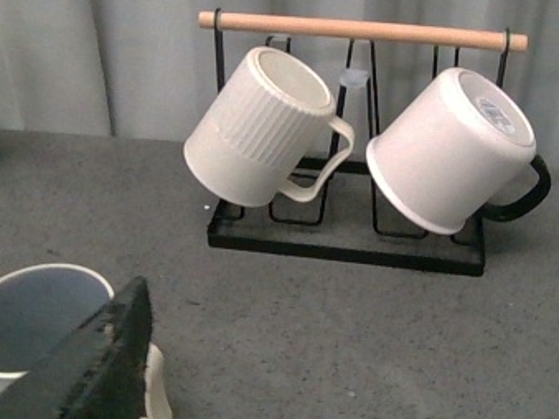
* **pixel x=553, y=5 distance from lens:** 60.8 cm
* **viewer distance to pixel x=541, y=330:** 47.7 cm
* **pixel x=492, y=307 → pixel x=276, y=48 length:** 26.9 cm
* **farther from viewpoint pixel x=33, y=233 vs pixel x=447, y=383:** pixel x=33, y=233
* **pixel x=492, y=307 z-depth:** 49.8 cm
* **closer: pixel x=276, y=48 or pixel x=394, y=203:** pixel x=394, y=203
